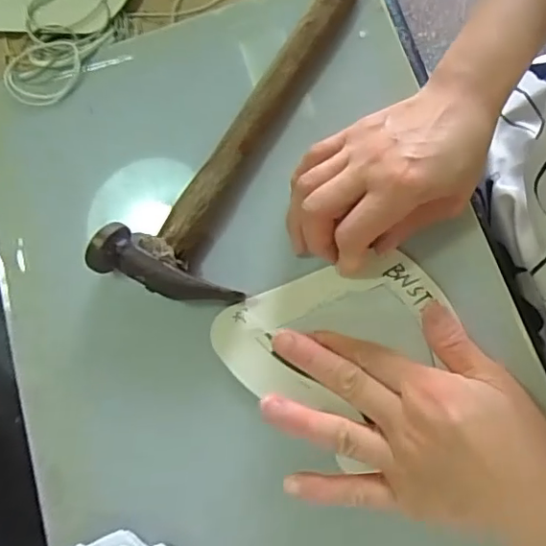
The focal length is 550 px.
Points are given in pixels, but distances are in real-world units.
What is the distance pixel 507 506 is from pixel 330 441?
0.090 meters

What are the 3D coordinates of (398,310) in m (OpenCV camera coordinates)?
(0.078, 0.021, 0.327)

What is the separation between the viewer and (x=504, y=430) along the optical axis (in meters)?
0.273

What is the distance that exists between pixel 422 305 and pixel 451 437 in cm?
7.7

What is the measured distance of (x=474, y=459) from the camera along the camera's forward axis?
27.1 centimetres

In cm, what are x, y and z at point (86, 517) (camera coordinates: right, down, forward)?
(-9.3, 12.8, 35.7)

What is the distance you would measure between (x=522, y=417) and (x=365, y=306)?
106mm

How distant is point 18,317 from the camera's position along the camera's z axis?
38.3 centimetres

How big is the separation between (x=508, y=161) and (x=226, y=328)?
236mm

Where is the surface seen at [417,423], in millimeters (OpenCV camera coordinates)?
(78, 75, 287)

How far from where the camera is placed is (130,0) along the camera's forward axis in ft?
1.358

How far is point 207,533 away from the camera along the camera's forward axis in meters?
0.351

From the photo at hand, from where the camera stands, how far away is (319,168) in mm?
310

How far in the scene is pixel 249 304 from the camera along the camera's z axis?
345 mm

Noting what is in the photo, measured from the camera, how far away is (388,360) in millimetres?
310

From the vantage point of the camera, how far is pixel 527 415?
0.276 metres
